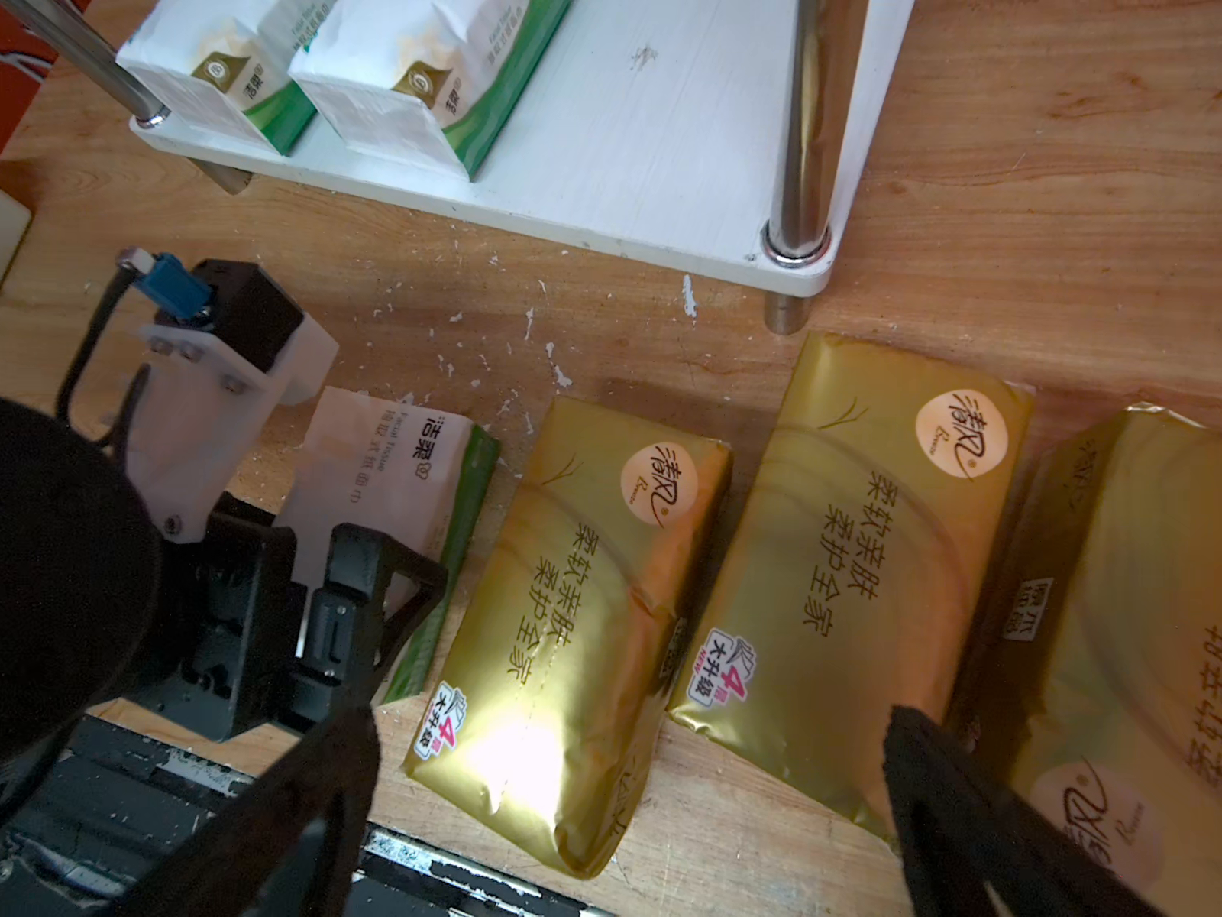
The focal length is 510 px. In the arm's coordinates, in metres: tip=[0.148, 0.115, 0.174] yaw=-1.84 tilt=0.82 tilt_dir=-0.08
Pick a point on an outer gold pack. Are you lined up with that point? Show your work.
Outer gold pack: pixel (542, 717)
Where the gripper would land, going straight down: (691, 692)
Gap right in the image ~ -0.053 m
Gap up in the image ~ -0.008 m
Image right, in the arm's axes = (cos(yaw), sin(yaw)) = (cos(-1.84), sin(-1.84)) = (-0.266, -0.964)
Image up, in the arm's axes = (-sin(yaw), cos(yaw)) = (0.964, -0.266)
Move = gap right * image right + gap up * image up = -0.053 * (-0.266, -0.964) + (-0.008) * (0.964, -0.266) = (0.006, 0.053) m
Goal = tip + move = (0.148, 0.115) + (0.006, 0.053) = (0.154, 0.168) m
Length of the move = sqrt(0.006**2 + 0.053**2) = 0.053 m
Lined up (within 0.02 m)? 0.053 >= 0.02, so no
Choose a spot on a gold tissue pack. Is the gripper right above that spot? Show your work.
Gold tissue pack: pixel (1168, 701)
Where the gripper would land, going straight down: (691, 692)
Gap right in the image ~ 0.142 m
Gap up in the image ~ 0.002 m
Image right, in the arm's axes = (cos(yaw), sin(yaw)) = (cos(-1.84), sin(-1.84)) = (-0.266, -0.964)
Image up, in the arm's axes = (-sin(yaw), cos(yaw)) = (0.964, -0.266)
Move = gap right * image right + gap up * image up = 0.142 * (-0.266, -0.964) + 0.002 * (0.964, -0.266) = (-0.036, -0.137) m
Goal = tip + move = (0.148, 0.115) + (-0.036, -0.137) = (0.112, -0.022) m
Length of the move = sqrt((-0.036)**2 + (-0.137)**2) = 0.142 m
Lined up (within 0.02 m)? 0.142 >= 0.02, so no
